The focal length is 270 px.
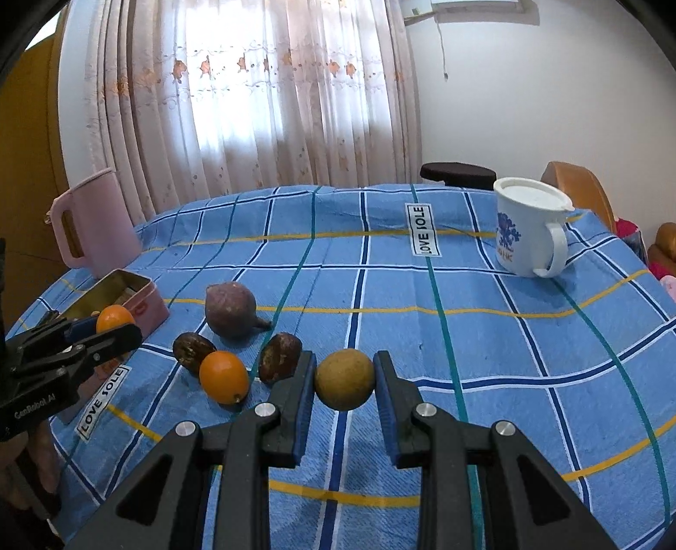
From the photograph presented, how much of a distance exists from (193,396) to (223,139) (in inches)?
51.43

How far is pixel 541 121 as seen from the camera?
1403mm

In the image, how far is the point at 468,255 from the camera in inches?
12.11

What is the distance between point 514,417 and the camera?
4.85 inches

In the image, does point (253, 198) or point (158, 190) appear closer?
point (253, 198)

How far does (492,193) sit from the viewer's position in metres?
0.346

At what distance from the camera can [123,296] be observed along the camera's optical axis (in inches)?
12.14

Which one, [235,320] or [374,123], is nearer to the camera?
[235,320]

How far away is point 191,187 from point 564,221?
1.263 m

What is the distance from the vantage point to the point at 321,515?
95 millimetres

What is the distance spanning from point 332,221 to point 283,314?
18.2 cm

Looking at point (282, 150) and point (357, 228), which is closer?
point (357, 228)

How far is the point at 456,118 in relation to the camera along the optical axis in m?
1.898

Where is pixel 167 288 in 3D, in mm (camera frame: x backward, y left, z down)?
(-318, 239, 15)

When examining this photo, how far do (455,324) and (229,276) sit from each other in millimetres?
268

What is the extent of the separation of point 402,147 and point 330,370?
2.297 m

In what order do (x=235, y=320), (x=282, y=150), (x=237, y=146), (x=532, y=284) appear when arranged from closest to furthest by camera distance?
(x=235, y=320)
(x=532, y=284)
(x=237, y=146)
(x=282, y=150)

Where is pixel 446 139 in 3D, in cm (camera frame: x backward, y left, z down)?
(-206.1, -98.0, -124.3)

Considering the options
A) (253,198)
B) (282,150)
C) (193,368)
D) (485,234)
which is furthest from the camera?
(282,150)

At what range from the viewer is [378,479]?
0.111 m

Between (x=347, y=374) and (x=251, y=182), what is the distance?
1.356m

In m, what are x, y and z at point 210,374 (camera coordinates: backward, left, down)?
(-0.157, 0.088, 0.066)

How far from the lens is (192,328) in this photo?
240 millimetres
